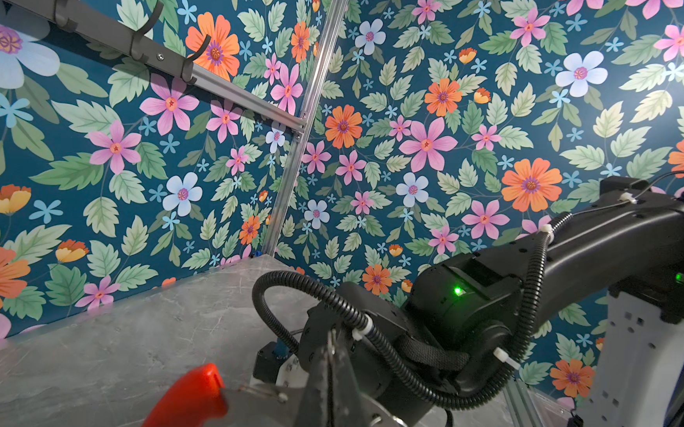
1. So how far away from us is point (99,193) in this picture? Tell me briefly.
Somewhere near 39.5 centimetres.
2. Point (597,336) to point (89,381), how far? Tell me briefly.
I get 95.5 centimetres.
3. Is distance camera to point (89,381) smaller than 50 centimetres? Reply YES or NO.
YES
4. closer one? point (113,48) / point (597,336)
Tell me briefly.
Point (113,48), it seems.
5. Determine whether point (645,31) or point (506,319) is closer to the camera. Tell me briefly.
Point (506,319) sits closer.
